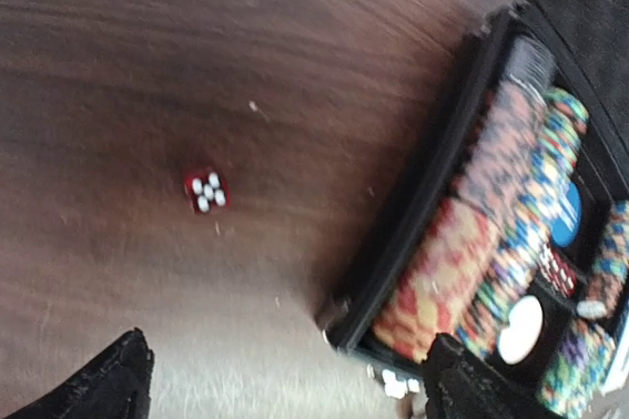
In the tool frame, the up-or-down offset from the tool line to the red die at (205, 186) is 15 millimeters up.
With the gripper as reference, the case at (570, 3) sits to the right.
The left/right gap between the gripper fingers and the red die at (205, 186) measures 34 millimeters to the left.
The forward distance from the fingertips along the tool axis to the case at (570, 3) is 124 millimeters.
